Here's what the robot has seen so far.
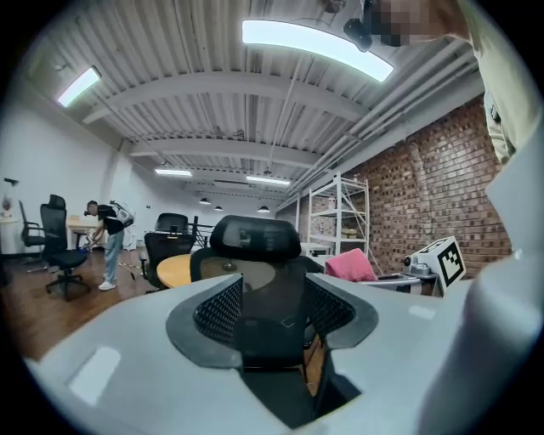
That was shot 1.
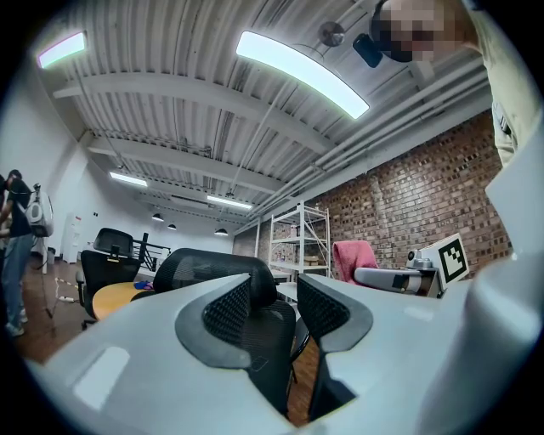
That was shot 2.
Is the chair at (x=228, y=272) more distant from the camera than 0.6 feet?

Yes

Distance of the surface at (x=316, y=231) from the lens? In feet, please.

Approx. 7.7 feet

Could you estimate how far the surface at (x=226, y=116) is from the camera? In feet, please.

Approx. 5.2 feet

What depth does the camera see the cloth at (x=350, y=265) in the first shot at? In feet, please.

Approx. 0.6 feet

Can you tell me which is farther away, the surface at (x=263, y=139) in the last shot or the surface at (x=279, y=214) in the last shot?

The surface at (x=279, y=214) in the last shot

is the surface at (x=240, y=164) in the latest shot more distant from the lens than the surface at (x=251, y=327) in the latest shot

Yes

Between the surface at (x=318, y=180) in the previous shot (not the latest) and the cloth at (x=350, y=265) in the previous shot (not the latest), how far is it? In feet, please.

Approx. 12.3 feet

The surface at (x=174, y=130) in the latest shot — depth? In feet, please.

Approx. 5.5 feet

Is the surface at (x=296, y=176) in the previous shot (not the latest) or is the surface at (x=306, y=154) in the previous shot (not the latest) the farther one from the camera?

The surface at (x=296, y=176) in the previous shot (not the latest)

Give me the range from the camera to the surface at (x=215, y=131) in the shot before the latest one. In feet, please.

Approx. 7.6 feet

